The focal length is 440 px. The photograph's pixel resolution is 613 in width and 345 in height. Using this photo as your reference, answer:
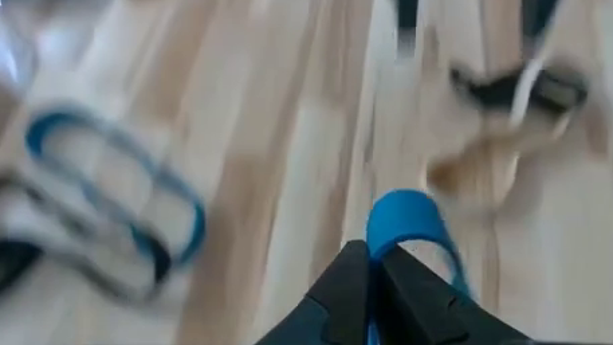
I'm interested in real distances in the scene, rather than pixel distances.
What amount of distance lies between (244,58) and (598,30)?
286 mm

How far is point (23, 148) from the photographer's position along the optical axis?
0.319 metres

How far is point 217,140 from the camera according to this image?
0.313 meters

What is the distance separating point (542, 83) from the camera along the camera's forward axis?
0.295 metres

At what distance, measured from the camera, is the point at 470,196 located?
0.917 ft

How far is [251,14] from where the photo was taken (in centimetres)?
36.9

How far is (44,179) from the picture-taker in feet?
1.004

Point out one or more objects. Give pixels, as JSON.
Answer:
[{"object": "blue band", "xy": [407, 222]}]

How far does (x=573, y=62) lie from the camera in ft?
0.982

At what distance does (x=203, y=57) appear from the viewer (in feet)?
1.148

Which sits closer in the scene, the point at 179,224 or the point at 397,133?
the point at 179,224

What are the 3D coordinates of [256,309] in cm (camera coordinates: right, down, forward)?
(-2.9, 8.1, 25.5)

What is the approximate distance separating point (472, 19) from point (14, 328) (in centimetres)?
38.8

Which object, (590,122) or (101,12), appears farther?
(101,12)

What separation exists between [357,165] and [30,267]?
21.4cm

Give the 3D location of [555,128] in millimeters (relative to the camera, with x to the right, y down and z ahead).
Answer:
(176, -31, 295)

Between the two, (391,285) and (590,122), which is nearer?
(391,285)

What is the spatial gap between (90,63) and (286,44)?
0.509ft
